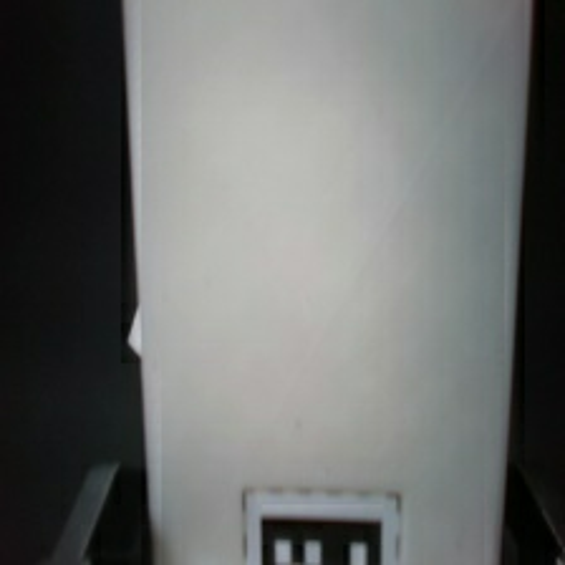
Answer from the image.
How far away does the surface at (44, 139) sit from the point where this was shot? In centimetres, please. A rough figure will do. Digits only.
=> 24
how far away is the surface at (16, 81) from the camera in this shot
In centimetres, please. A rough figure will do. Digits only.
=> 24
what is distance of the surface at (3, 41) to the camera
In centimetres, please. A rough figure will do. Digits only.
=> 24
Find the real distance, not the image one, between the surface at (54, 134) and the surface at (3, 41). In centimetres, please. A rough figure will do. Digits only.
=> 4
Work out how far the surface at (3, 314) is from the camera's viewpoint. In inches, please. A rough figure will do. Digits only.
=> 10
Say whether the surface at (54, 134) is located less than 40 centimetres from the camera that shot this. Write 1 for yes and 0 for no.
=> 1
